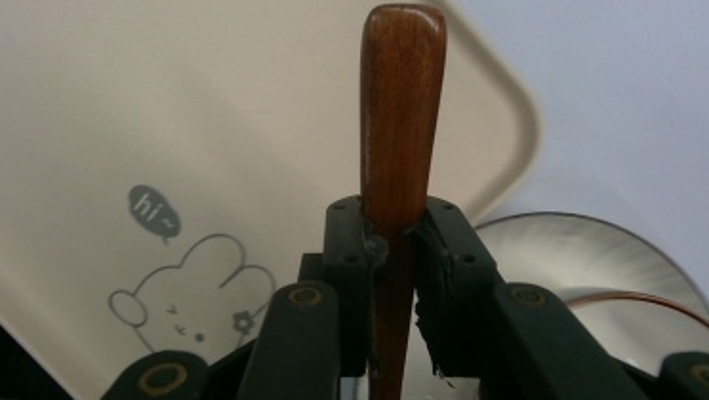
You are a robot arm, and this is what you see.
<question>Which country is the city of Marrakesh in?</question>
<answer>Marrakesh is in Morocco.</answer>
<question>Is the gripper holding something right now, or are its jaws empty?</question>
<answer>The gripper is holding something between its jaws.</answer>
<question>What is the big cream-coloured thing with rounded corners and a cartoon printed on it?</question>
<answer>A tray</answer>
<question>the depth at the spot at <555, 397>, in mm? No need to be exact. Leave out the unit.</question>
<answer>50</answer>
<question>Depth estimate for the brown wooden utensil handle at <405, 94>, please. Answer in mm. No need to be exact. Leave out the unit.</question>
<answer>81</answer>
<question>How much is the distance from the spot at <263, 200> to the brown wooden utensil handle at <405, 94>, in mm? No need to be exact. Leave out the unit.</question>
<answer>145</answer>
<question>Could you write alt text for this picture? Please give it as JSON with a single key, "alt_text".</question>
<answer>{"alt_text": "A dark robotic gripper grasps a brown wooden handle above a cream tray with a cartoon animal drawing, beside a round, shiny dish."}</answer>
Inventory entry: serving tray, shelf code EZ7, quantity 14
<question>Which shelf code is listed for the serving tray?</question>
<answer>The serving tray's shelf code is EZ7.</answer>
